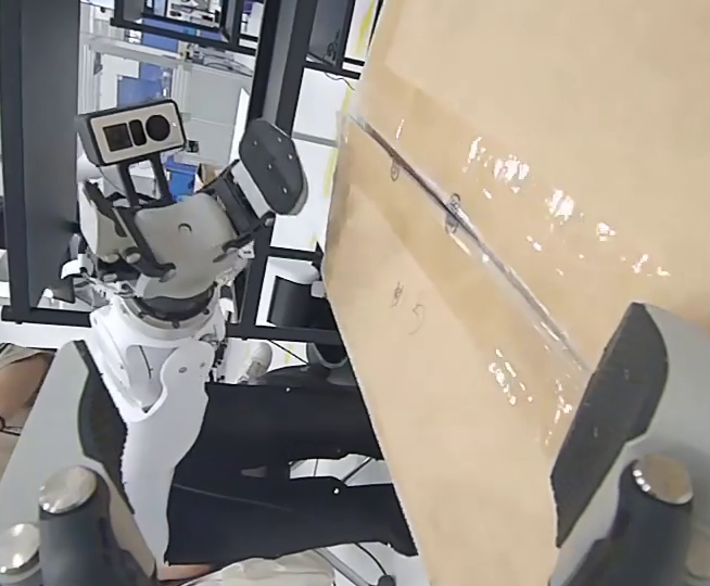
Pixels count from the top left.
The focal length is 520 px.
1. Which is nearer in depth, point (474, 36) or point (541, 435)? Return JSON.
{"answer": "point (541, 435)"}
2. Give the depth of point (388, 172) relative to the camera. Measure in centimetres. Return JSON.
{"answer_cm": 26}
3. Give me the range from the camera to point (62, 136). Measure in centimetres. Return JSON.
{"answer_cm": 81}
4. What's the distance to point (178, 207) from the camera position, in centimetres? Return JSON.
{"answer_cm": 33}
